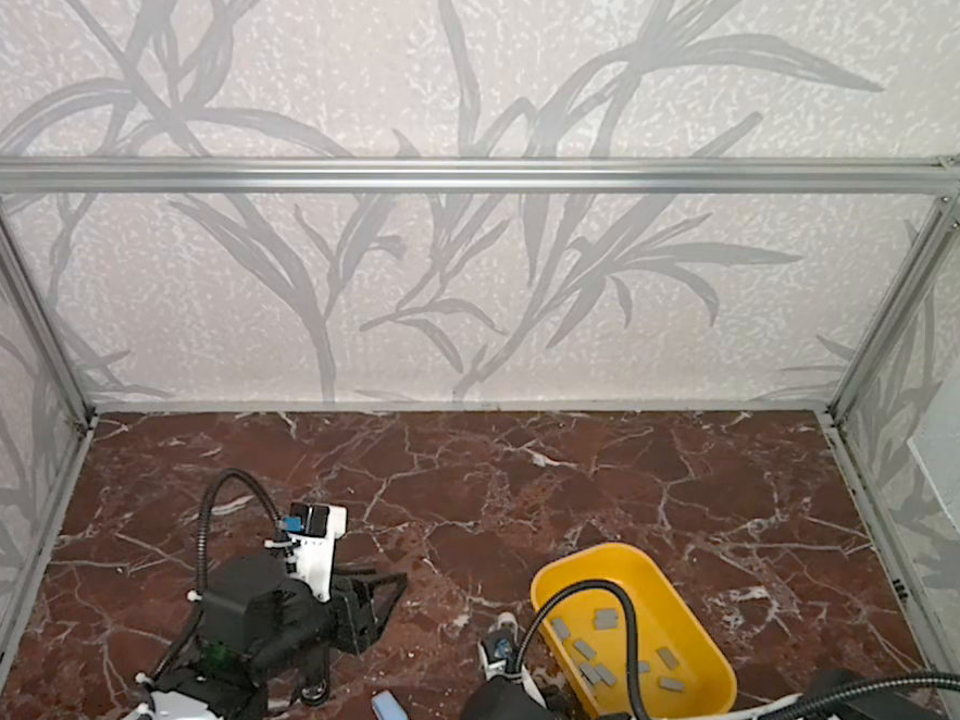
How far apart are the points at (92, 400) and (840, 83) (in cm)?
110.2
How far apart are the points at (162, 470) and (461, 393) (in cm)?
46.9
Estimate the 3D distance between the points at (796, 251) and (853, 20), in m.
0.291
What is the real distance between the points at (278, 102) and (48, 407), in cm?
58.4
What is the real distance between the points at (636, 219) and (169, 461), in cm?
73.6
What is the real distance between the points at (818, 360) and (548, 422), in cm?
42.1
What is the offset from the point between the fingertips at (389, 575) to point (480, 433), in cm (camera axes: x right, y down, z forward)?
12.0, -17.1, 35.7
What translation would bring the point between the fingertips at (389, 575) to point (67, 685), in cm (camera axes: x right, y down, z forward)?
-38.8, 14.3, 10.3
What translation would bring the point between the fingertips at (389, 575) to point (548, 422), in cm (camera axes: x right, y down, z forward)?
22.6, -18.9, 37.4
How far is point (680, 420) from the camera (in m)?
1.225
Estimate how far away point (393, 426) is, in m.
1.221
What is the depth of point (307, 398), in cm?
126.9
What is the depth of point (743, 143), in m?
0.960
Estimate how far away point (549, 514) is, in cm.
111.6
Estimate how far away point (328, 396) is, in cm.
127.4
